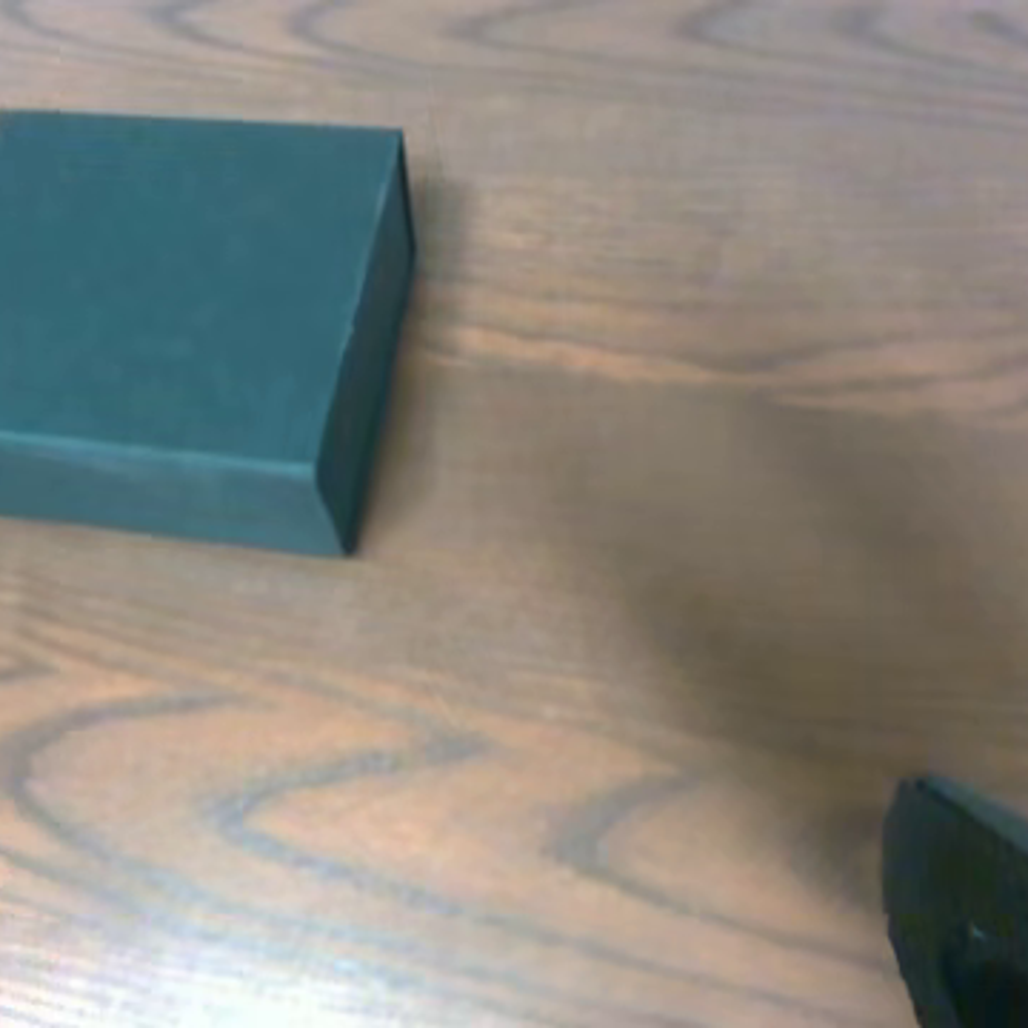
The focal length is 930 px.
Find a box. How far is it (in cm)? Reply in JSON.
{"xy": [124, 381], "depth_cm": 36.4}
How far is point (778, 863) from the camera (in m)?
0.349
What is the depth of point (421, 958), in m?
0.346
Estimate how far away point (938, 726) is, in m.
0.365
